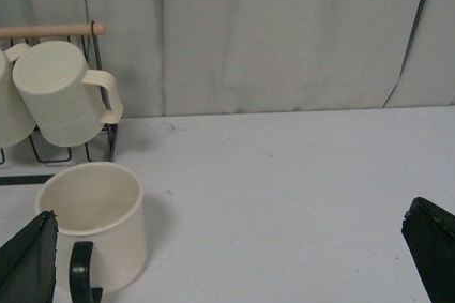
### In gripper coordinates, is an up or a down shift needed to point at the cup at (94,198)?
down

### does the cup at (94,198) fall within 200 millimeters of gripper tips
no

